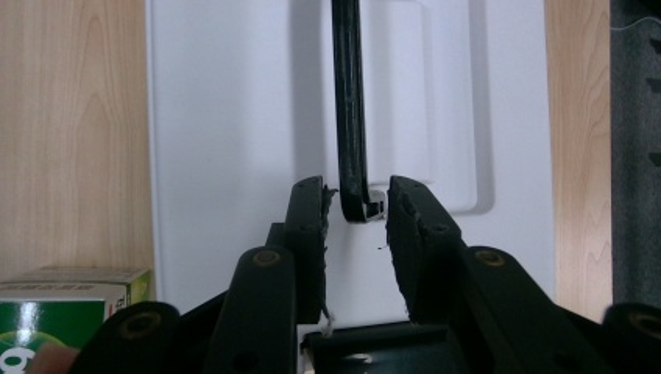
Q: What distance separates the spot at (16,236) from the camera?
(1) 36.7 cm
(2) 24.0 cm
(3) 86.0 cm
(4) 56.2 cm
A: (2) 24.0 cm
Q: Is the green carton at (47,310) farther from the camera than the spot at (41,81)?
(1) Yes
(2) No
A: (2) No
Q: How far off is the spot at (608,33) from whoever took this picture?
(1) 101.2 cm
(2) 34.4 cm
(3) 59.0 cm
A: (2) 34.4 cm
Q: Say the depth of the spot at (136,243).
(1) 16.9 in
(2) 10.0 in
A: (2) 10.0 in
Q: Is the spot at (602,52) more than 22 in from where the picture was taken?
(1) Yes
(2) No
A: (2) No
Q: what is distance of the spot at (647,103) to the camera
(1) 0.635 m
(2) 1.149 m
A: (2) 1.149 m
